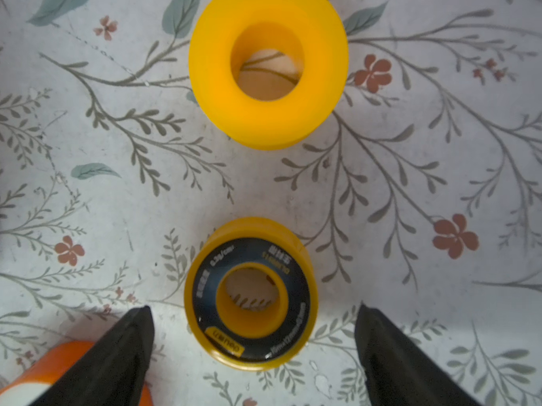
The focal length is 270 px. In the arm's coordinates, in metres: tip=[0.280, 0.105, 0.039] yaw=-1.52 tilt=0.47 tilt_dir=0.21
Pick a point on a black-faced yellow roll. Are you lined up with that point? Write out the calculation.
Black-faced yellow roll: pixel (204, 290)
Spot straight below the gripper: (259, 289)
Gap right in the picture ~ -0.021 m
Gap up in the picture ~ 0.006 m
Picture right, in the arm's axes = (cos(yaw), sin(yaw)) = (cos(-1.52), sin(-1.52)) = (0.051, -0.999)
Picture up, in the arm's axes = (-sin(yaw), cos(yaw)) = (0.999, 0.051)
Move = gap right * picture right + gap up * picture up = -0.021 * (0.051, -0.999) + 0.006 * (0.999, 0.051) = (0.005, 0.021) m
New position = tip + move = (0.280, 0.105) + (0.005, 0.021) = (0.285, 0.126) m
Length of the move = sqrt(0.005**2 + 0.021**2) = 0.022 m
Lined up (within 0.02 m)? 0.022 >= 0.02, so no
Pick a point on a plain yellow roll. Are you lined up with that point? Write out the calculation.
Plain yellow roll: pixel (209, 61)
Spot straight below the gripper: (259, 289)
Gap right in the picture ~ -0.018 m
Gap up in the picture ~ 0.089 m
Picture right, in the arm's axes = (cos(yaw), sin(yaw)) = (cos(-1.52), sin(-1.52)) = (0.051, -0.999)
Picture up, in the arm's axes = (-sin(yaw), cos(yaw)) = (0.999, 0.051)
Move = gap right * picture right + gap up * picture up = -0.018 * (0.051, -0.999) + 0.089 * (0.999, 0.051) = (0.088, 0.023) m
New position = tip + move = (0.280, 0.105) + (0.088, 0.023) = (0.368, 0.128) m
Length of the move = sqrt(0.088**2 + 0.023**2) = 0.091 m
Lined up (within 0.02 m)? 0.091 >= 0.02, so no
